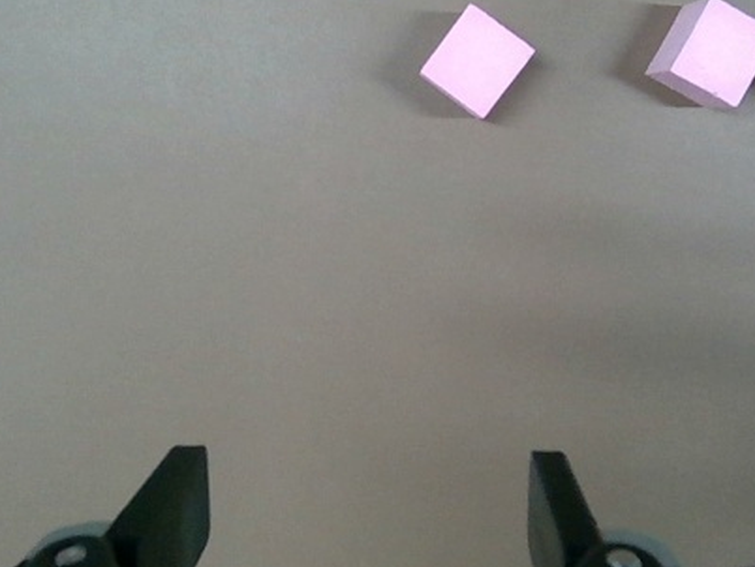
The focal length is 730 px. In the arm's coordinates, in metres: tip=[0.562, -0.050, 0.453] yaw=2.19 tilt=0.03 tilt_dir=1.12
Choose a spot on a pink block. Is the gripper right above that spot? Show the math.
Pink block: at (476, 61)
Going straight down, the gripper lands at: (393, 237)
Error right in the image ≈ 0.066 m
Error up in the image ≈ 0.139 m
Image right, in the arm's axes = (cos(yaw), sin(yaw)) = (cos(2.19), sin(2.19)) = (-0.580, 0.814)
Image up, in the arm's axes = (-sin(yaw), cos(yaw)) = (-0.814, -0.580)
Move = error right × image right + error up × image up = 0.066 × (-0.580, 0.814) + 0.139 × (-0.814, -0.580) = (-0.151, -0.027) m
Target = tip + move = (0.562, -0.050) + (-0.151, -0.027) = (0.411, -0.077) m
Length of the move = √((-0.151)² + (-0.027)²) = 0.153 m
Lined up (within 0.02 m)? 0.153 ≥ 0.02, so no
